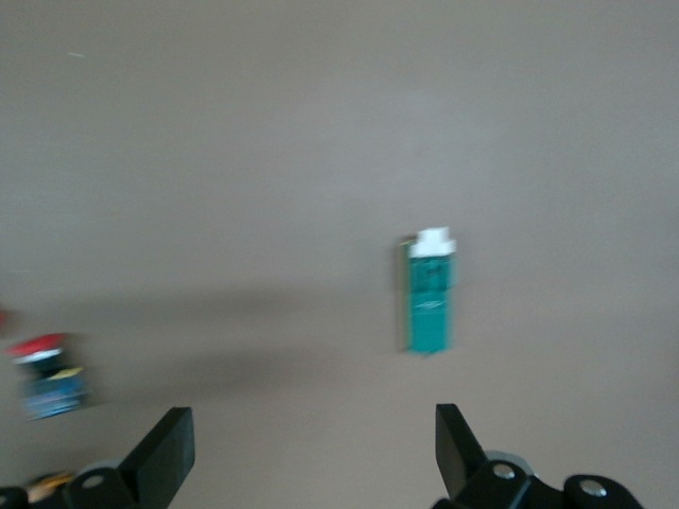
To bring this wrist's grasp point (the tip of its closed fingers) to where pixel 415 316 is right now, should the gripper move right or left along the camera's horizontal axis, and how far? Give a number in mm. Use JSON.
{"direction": "right", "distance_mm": 86}

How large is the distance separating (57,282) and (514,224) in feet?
1.632

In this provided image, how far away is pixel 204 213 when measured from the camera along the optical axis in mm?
433

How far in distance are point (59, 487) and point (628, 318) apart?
25.99 inches

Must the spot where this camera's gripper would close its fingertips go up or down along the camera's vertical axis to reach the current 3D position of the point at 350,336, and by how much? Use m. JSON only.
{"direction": "down", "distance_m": 0.024}

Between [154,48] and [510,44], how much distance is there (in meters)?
0.379

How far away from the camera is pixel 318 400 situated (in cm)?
46.1

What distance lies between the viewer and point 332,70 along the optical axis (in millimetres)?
433

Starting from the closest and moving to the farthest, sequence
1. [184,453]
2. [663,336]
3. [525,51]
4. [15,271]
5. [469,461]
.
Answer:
1. [469,461]
2. [184,453]
3. [15,271]
4. [525,51]
5. [663,336]

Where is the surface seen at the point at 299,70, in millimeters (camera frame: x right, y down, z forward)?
(-45, -198, 429)

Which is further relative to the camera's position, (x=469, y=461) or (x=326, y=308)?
(x=326, y=308)

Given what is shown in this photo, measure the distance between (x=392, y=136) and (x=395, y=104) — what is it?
3.4cm

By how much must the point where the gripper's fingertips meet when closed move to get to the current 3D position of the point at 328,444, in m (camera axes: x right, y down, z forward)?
(-0.006, 0.150, 0.303)

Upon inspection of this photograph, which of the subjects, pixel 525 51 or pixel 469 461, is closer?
pixel 469 461

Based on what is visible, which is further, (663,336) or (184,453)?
(663,336)

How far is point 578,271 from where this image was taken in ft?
1.568

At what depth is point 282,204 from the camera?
1.444 ft

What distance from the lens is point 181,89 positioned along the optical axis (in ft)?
1.380

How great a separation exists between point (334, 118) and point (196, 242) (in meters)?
0.197

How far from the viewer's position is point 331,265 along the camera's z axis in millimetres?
450

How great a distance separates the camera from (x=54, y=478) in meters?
0.432

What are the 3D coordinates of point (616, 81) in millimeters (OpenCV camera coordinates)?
(312, -203, 463)

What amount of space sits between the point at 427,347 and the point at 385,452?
141mm

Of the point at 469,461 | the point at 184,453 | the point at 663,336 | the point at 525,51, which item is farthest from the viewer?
the point at 663,336

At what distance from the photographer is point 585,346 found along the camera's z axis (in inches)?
19.16

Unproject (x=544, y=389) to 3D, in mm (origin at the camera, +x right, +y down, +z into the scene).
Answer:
(240, 156, 486)

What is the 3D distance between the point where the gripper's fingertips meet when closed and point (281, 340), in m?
0.295
